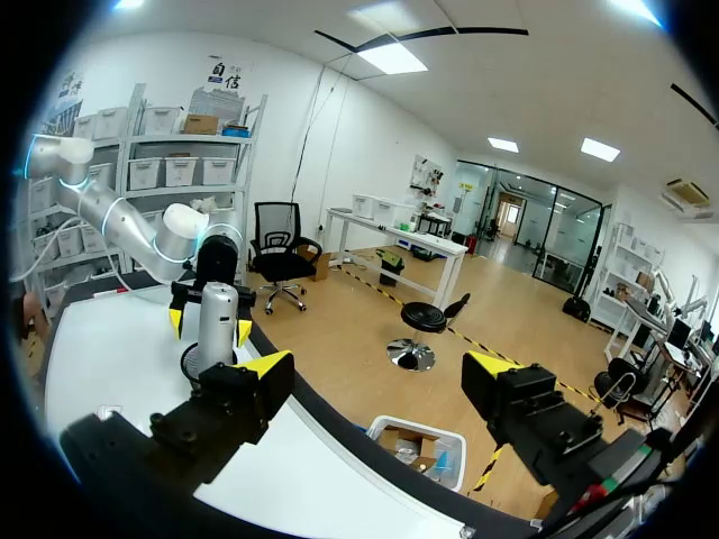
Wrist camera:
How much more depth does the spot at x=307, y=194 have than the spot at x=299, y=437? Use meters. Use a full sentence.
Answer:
Behind the spot at x=299, y=437, at a greater camera distance, sits the spot at x=307, y=194, by 2.59 m.
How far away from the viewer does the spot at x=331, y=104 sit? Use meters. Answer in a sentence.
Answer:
The camera's distance to the spot at x=331, y=104 comes out to 2.57 m.
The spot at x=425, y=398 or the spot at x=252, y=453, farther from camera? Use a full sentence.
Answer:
Of the spot at x=425, y=398 and the spot at x=252, y=453, the camera is farther from the spot at x=425, y=398.
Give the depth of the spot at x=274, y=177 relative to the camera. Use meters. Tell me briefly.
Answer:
The depth at the spot at x=274, y=177 is 2.45 m.
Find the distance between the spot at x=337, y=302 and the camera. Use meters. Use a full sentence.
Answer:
The camera sees the spot at x=337, y=302 at a depth of 2.27 m.
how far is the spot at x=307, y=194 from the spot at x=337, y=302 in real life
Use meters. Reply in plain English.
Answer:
Straight-line distance, the spot at x=337, y=302 to the spot at x=307, y=194: 1.50 m.
